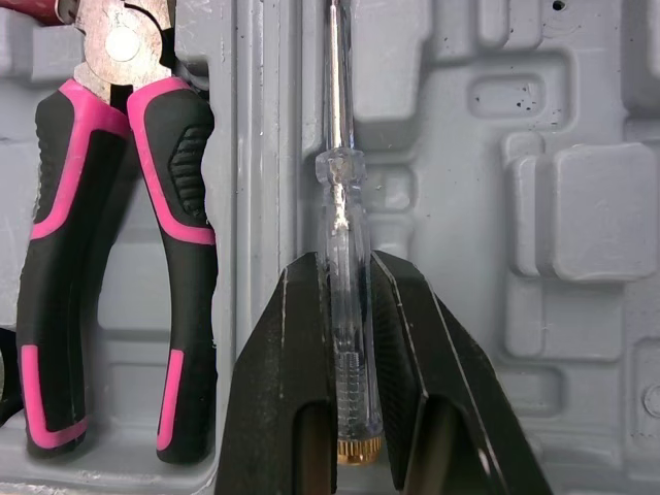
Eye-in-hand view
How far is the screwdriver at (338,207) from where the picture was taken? 0.101 m
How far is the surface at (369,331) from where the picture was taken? 0.098 m
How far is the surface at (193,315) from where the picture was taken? 0.104 m
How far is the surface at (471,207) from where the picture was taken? 0.105 m
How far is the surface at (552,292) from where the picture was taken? 0.100 m
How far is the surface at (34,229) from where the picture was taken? 0.109 m
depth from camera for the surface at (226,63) 0.101 m
